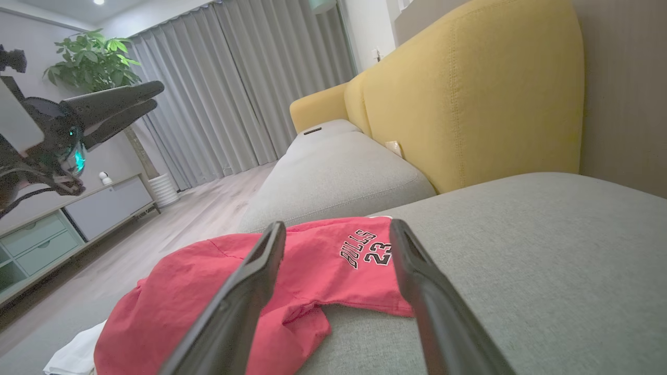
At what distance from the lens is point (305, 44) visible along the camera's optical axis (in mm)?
3315

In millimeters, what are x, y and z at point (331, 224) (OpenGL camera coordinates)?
(-4, -21, -338)

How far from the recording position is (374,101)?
1.235 metres

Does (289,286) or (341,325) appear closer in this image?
(341,325)

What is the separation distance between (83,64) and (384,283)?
3708 millimetres

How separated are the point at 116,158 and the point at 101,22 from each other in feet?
5.576

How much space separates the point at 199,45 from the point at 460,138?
388.4cm

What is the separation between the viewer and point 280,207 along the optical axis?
0.704m

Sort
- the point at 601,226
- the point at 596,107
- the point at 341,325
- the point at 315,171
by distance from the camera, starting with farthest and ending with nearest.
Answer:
the point at 315,171 > the point at 596,107 > the point at 601,226 > the point at 341,325

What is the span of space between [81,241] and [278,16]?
10.554ft

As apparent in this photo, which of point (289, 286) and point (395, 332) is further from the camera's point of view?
point (289, 286)

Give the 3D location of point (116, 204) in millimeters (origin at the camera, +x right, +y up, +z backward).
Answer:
(-2028, 34, -2355)

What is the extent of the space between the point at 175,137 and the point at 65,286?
2532 mm

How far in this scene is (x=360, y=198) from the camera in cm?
65.4

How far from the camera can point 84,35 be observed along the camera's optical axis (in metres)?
2.457

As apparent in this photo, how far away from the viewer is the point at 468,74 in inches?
19.47

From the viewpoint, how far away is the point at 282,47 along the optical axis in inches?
130.36

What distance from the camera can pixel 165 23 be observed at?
123.28 inches

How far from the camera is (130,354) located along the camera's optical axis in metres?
0.227

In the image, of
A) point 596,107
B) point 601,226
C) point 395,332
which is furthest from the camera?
point 596,107

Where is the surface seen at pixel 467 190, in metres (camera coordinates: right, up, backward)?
(0.234, 0.032, -0.447)

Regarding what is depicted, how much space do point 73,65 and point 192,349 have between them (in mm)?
3768
